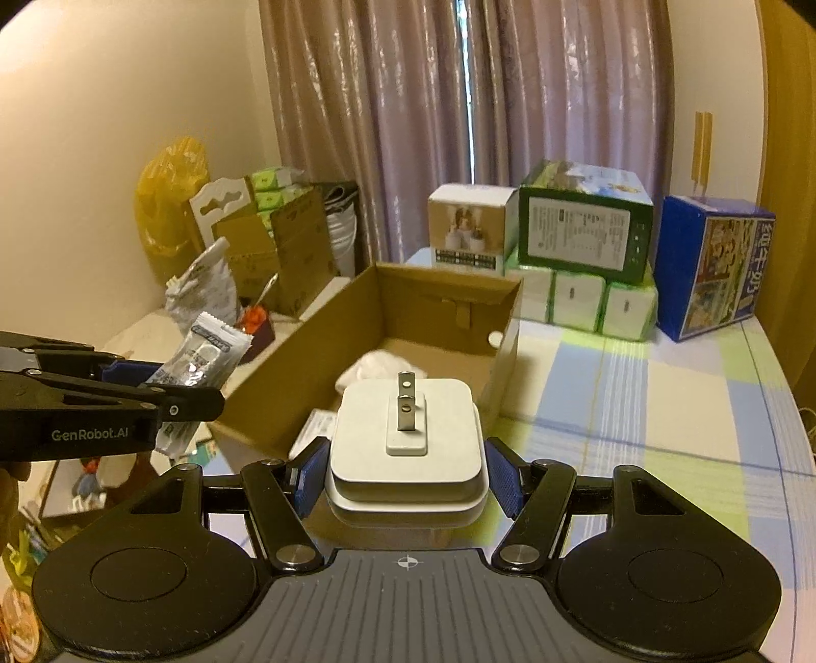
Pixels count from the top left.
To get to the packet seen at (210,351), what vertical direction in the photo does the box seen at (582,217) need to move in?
down
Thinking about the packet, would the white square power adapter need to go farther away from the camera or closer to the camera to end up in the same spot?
farther
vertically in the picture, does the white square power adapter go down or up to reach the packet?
up
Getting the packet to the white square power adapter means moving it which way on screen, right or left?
right
